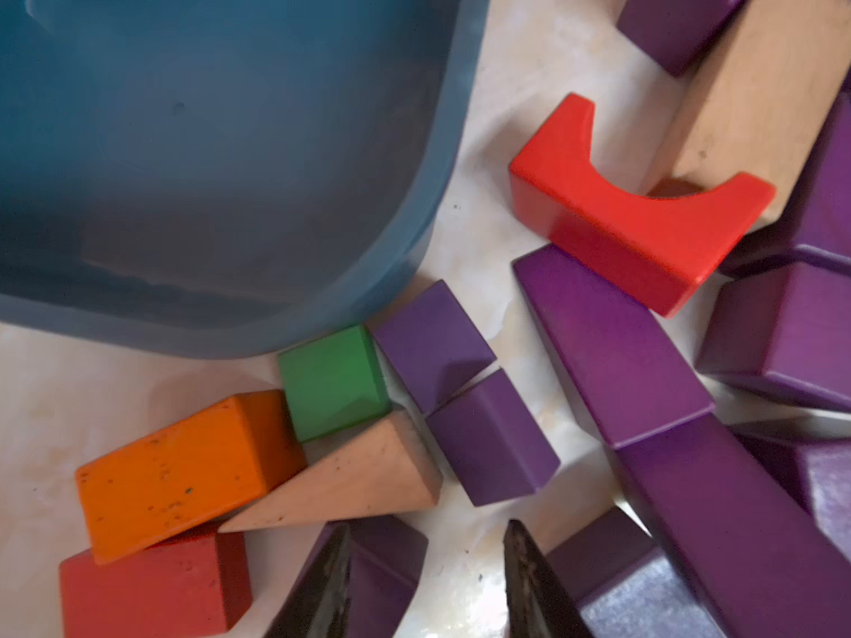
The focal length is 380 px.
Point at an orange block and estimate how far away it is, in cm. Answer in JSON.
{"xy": [185, 475], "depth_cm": 11.0}
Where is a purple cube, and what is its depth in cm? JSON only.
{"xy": [636, 391], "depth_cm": 10.4}
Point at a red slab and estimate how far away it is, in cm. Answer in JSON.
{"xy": [174, 593], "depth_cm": 12.2}
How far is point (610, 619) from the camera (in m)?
0.10
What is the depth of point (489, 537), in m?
0.13
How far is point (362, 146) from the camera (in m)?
0.14
